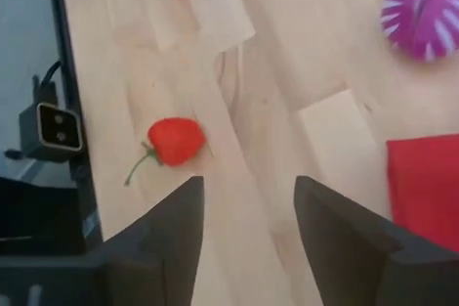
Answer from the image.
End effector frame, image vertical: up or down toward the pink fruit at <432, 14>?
up
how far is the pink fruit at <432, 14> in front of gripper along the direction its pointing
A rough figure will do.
100 mm
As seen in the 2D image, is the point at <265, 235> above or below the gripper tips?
below
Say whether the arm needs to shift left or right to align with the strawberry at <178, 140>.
left
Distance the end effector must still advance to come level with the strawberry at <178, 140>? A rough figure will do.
135 mm
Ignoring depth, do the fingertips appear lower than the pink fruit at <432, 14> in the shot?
yes
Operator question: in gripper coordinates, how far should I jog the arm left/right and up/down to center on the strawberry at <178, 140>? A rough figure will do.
left 47 mm, down 37 mm
